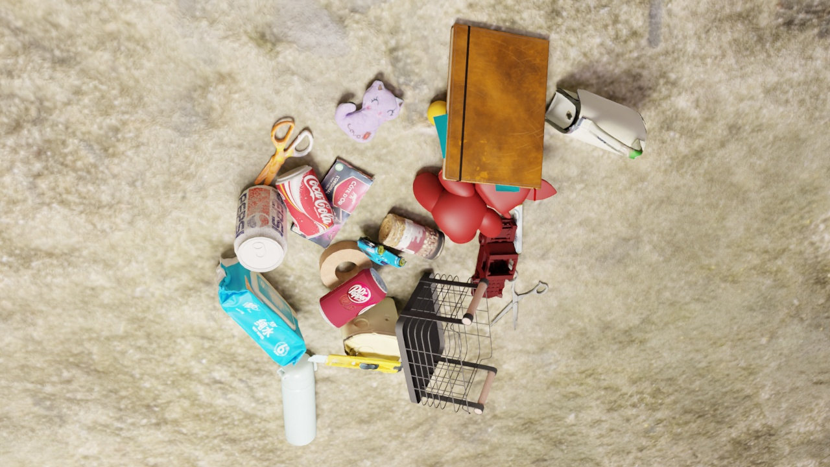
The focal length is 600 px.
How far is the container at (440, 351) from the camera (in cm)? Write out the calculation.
Edges: (436, 274), (455, 410)
Physical size across the view ≈ 25.4 cm
Size in the image = √((455 - 436)² + (410 - 274)²) = 137 px
Depth = focal length × physical size / size in the image = 600 × 25.4 / 137 = 111.2 cm
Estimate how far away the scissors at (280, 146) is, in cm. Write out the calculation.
Edges: (290, 117), (268, 185)
Physical size across the view ≈ 11.5 cm
Size in the image = √((290 - 268)² + (185 - 117)²) = 71 px
Depth = focal length × physical size / size in the image = 600 × 11.5 / 71 = 97.2 cm
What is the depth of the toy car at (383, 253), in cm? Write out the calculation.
Edges: (357, 240), (401, 267)
Physical size across the view ≈ 9.1 cm
Size in the image = √((401 - 357)² + (267 - 240)²) = 52 px
Depth = focal length × physical size / size in the image = 600 × 9.1 / 52 = 105.0 cm
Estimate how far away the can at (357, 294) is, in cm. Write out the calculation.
Edges: (324, 317), (382, 278)
Physical size across the view ≈ 12.2 cm
Size in the image = √((382 - 324)² + (317 - 278)²) = 70 px
Depth = focal length × physical size / size in the image = 600 × 12.2 / 70 = 104.6 cm
